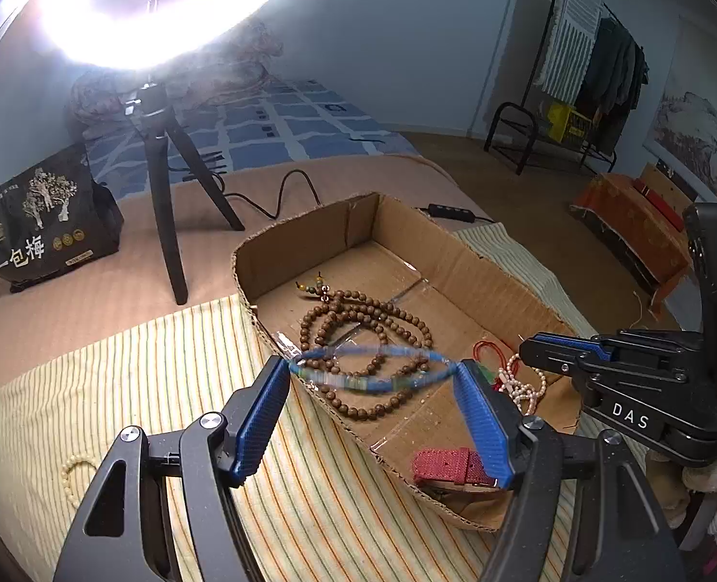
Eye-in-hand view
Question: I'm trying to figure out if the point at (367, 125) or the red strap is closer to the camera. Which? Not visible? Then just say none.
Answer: The red strap is nearer the lens.

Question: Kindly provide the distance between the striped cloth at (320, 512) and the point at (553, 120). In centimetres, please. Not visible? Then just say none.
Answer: It's about 225.4 cm.

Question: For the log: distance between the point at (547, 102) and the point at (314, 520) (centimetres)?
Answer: Roughly 251.1 cm.

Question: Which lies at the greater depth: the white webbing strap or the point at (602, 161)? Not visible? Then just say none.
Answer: none

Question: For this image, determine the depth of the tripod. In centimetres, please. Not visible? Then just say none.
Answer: That's 20.5 cm.

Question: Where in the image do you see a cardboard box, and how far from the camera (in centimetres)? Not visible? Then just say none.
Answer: (469, 266), 25.3 cm

